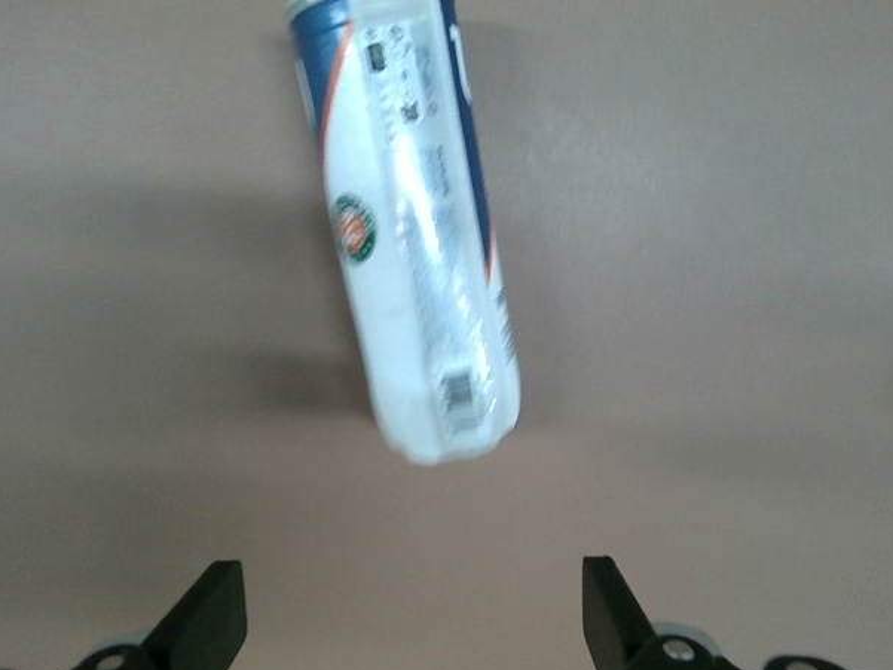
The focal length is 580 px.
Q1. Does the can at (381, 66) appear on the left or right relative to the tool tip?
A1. Left.

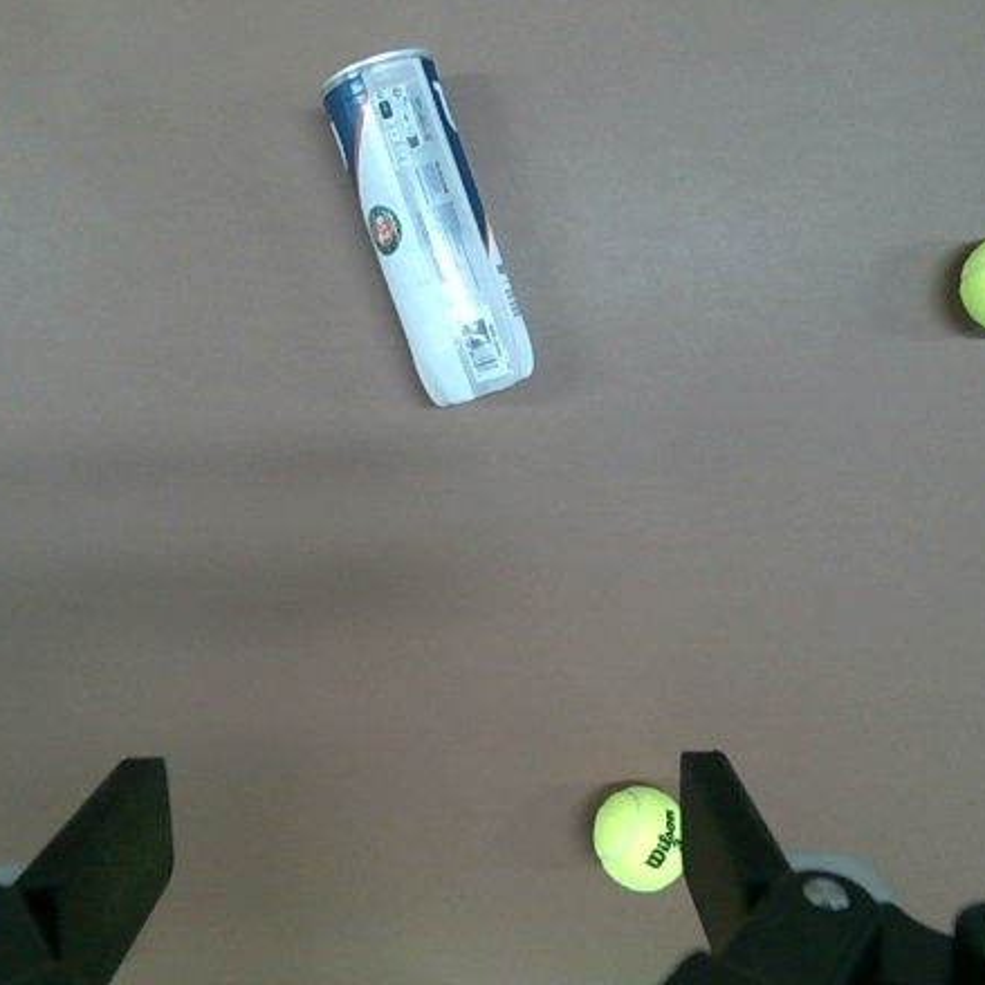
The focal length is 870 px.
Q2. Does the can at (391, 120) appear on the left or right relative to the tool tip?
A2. Left.

